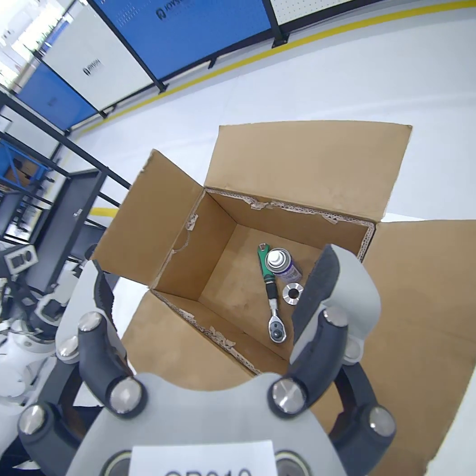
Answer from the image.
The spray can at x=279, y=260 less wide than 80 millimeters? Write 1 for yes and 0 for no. 1
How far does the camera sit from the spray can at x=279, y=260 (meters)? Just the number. 0.355
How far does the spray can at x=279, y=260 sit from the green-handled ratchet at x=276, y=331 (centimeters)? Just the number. 14.2
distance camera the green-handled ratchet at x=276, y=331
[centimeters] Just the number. 39.9
